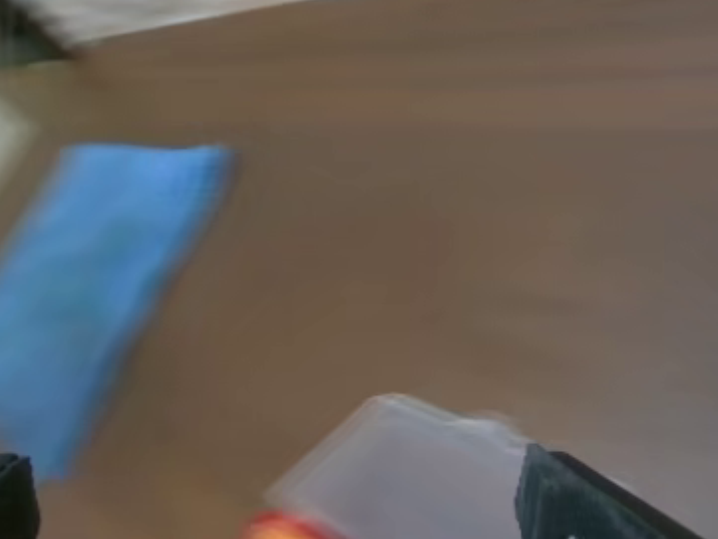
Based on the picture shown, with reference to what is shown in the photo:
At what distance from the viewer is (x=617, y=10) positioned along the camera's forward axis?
0.419 metres

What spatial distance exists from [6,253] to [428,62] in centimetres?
53.8

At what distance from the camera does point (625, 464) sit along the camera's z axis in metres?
0.293

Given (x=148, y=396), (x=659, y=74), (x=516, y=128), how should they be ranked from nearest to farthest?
(x=659, y=74)
(x=516, y=128)
(x=148, y=396)

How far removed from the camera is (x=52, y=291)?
623 mm

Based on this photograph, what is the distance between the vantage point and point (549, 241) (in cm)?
36.5

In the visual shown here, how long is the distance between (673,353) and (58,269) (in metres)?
0.555

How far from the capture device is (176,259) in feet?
1.770

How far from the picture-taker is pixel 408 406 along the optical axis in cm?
35.9

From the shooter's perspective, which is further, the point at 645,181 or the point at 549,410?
the point at 645,181

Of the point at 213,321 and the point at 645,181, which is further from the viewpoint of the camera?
the point at 213,321

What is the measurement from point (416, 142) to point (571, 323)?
0.177 m

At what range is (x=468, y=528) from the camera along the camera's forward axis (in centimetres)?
30.6

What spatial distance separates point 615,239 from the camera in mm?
346

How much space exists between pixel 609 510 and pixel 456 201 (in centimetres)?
34.1

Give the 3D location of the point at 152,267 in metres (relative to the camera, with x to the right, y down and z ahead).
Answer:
(-0.179, -0.002, 0.546)

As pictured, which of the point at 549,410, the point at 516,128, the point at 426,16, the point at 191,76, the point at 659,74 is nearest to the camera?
the point at 549,410

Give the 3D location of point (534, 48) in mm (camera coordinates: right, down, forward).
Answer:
(112, -145, 440)

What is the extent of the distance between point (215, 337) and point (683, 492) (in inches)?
11.90

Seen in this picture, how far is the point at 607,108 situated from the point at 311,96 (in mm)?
249

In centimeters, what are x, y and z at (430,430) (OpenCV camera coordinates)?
(3.5, 8.2, 34.1)

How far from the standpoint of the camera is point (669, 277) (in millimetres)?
323

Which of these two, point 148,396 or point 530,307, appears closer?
point 530,307
